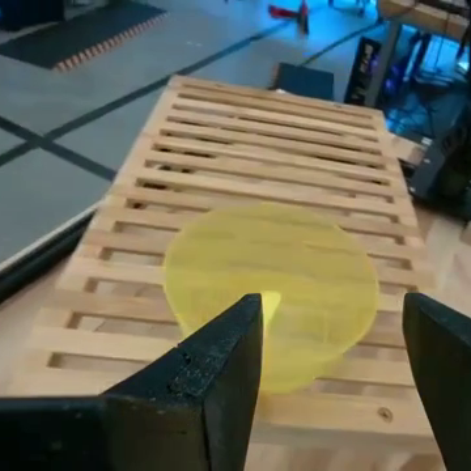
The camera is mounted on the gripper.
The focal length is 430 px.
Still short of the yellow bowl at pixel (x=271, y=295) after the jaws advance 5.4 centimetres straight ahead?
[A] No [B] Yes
[B] Yes
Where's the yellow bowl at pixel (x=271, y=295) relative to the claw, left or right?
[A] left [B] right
[A] left
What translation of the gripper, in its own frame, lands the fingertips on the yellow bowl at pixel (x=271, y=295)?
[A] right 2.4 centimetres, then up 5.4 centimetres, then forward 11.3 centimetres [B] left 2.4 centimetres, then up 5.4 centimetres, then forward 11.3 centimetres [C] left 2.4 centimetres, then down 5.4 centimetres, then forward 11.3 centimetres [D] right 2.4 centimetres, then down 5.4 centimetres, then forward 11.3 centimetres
[C] left 2.4 centimetres, then down 5.4 centimetres, then forward 11.3 centimetres
